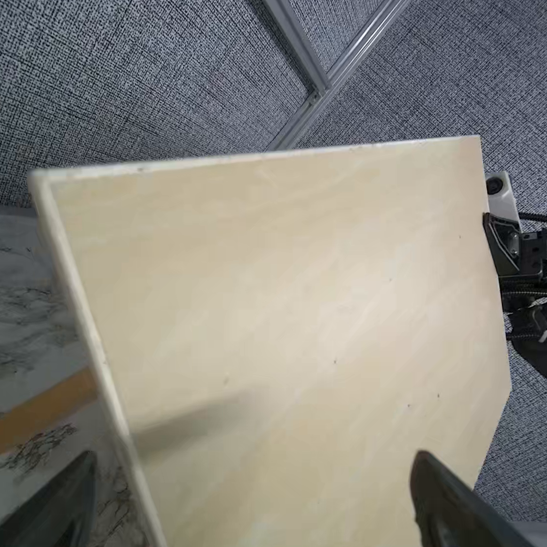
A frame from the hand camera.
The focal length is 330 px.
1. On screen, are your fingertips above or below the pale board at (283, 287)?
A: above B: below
B
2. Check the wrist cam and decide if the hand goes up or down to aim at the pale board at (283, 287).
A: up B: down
A
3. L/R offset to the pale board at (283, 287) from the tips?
Right by 1.4 cm
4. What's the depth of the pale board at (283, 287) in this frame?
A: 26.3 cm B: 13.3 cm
B
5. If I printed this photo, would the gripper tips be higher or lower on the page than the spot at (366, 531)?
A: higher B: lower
A
